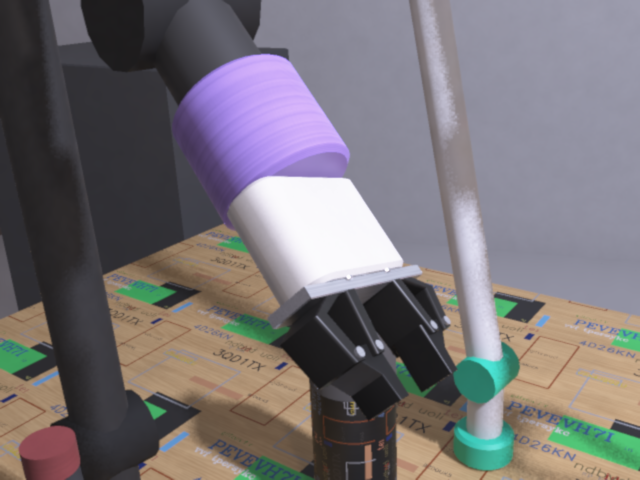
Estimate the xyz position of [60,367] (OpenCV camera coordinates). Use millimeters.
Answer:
(-214, 105, 584)

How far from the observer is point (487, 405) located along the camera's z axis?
2.580ft

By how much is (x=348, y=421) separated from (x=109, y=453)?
0.222 meters

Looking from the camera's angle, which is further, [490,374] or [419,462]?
[419,462]

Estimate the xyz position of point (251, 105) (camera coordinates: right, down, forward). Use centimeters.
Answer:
(-3.1, -6.1, 31.9)

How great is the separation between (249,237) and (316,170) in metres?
0.051

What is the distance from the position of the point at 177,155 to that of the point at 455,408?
3.234 feet

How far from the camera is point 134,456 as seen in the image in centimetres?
61.5

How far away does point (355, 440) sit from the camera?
0.689 metres

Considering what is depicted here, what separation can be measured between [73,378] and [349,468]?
285 millimetres

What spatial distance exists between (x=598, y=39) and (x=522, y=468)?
273.5cm

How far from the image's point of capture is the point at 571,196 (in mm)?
3365

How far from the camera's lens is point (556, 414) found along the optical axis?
899 millimetres

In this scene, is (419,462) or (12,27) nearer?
(12,27)

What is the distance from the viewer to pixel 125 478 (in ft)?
2.042

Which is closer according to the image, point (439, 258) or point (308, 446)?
point (308, 446)

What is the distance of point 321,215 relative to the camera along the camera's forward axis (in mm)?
317

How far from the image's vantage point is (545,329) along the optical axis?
3.627ft

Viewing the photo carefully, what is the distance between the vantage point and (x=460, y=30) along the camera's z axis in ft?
10.706

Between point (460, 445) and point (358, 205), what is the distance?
0.545m

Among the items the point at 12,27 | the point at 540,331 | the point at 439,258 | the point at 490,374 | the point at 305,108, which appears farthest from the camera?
the point at 439,258

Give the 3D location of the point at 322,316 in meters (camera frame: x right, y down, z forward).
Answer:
(0.001, 0.030, 0.276)

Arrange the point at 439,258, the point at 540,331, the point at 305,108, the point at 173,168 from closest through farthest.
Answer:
the point at 305,108 → the point at 540,331 → the point at 173,168 → the point at 439,258
